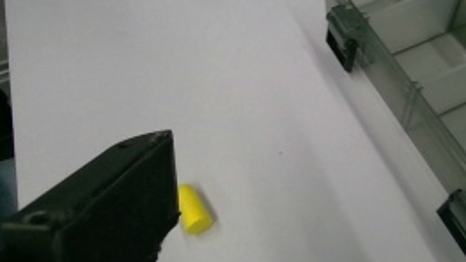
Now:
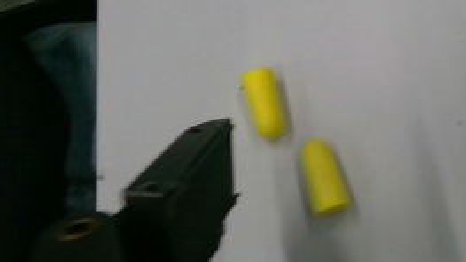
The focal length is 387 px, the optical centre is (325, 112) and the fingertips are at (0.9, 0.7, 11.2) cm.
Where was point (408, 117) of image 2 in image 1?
[246, 157]
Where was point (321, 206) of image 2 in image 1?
[188, 223]
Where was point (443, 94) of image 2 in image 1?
[267, 137]
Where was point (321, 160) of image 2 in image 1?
[187, 194]
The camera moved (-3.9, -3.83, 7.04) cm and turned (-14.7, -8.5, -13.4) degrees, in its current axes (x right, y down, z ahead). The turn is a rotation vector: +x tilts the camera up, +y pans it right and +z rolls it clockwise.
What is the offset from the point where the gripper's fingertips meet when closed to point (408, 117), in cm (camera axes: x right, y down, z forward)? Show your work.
Same point in image 1: (246, 157)
Lens distortion: small
Without the rotation = (246, 157) rotated by (14.7, 8.5, 13.4) degrees = (307, 45)
Parallax in x = 307 - 408 = -101 px
Pixels from centre = 307 - 325 = -18 px
Depth = (focal length * move right - pixels from centre * move ahead) / parallax = (387 * (-3.9) - (-18) * 7.04) / (-101) = (-1509.3 - (-126.72)) / (-101) = -1382.58 / (-101) = 13.7 cm
Right of the camera = (x - centre x) * depth / focal length = (408 - 325) * 13.7 / 387 = 2.9 cm
Down from the camera = (y - centre y) * depth / focal length = (117 - 112) * 13.7 / 387 = 0.2 cm
From the fingertips = (right, down, depth) - fingertips = (2.9, 0.2, 13.7) - (0.9, 0.7, 11.2) = (2.0, -0.5, 2.5) cm
Between the fingers? no
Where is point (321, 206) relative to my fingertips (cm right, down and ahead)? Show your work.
Same point in image 1: (188, 223)
Lens distortion: small
Without the rotation = (188, 223) rotated by (14.7, 8.5, 13.4) degrees = (244, 94)
Parallax in y = 94 - 206 = -112 px
Pixels from centre = 94 - 112 = -18 px
Depth = (focal length * move down - pixels from centre * move ahead) / parallax = (387 * (-3.83) - (-18) * 7.04) / (-112) = (-1482.21 - (-126.72)) / (-112) = -1355.49 / (-112) = 12.1 cm
Right of the camera = (x - centre x) * depth / focal length = (321 - 325) * 12.1 / 387 = -0.1 cm
Down from the camera = (y - centre y) * depth / focal length = (206 - 112) * 12.1 / 387 = 2.9 cm
From the fingertips = (right, down, depth) - fingertips = (-0.1, 2.9, 12.1) - (0.9, 0.7, 11.2) = (-1.0, 2.2, 0.9) cm
Between the fingers? no
